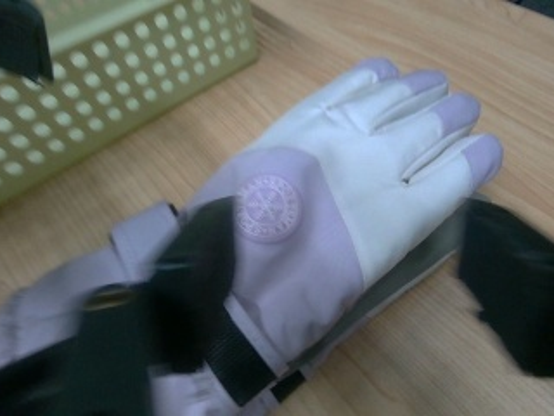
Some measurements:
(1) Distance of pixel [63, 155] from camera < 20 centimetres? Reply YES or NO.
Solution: NO.
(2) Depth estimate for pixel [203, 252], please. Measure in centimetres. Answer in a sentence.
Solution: Along the camera's viewing axis, pixel [203, 252] is 7.8 centimetres out.
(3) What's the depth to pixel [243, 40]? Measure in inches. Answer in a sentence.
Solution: The estimated depth of pixel [243, 40] from the camera is 12.5 inches.
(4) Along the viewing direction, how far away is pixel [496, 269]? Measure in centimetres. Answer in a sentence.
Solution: In this image, the depth of pixel [496, 269] is roughly 7.4 centimetres.
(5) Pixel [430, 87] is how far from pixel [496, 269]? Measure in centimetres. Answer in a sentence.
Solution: distance from pixel [496, 269] to pixel [430, 87] is roughly 15.5 centimetres
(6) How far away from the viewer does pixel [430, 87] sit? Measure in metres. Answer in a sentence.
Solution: The range from the camera to pixel [430, 87] is 0.201 metres.
